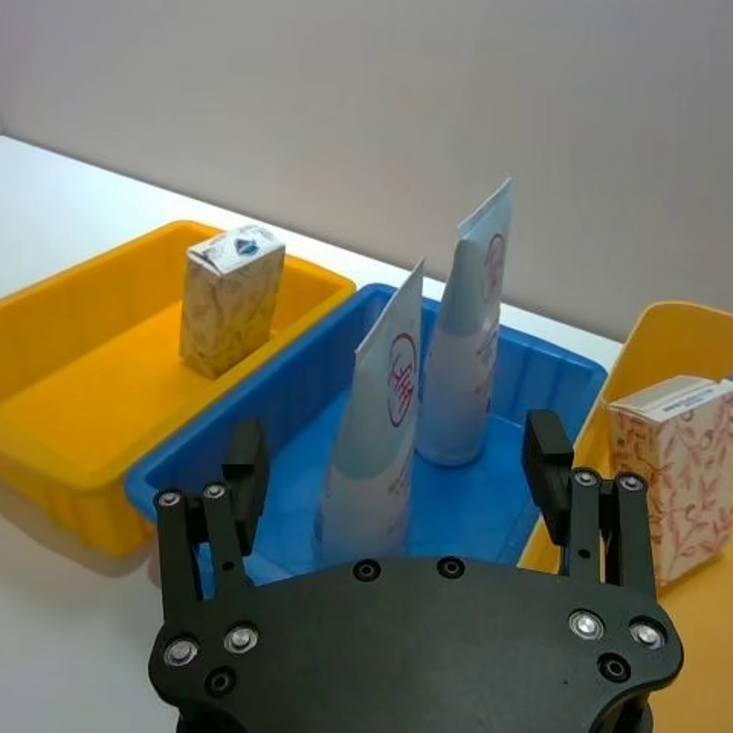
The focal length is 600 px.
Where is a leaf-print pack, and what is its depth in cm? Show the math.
Pixel: (674, 477)
Edges: (672, 377), (672, 582)
Apparent size = 582 - 377 = 205 px
Real size: about 10.9 cm
Distance from the camera = focal length * real size / apparent size = 600 * 10.9 / 205 = 31.9 cm
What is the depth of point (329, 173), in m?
0.58
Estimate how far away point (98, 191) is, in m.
0.66
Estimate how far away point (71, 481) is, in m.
0.27
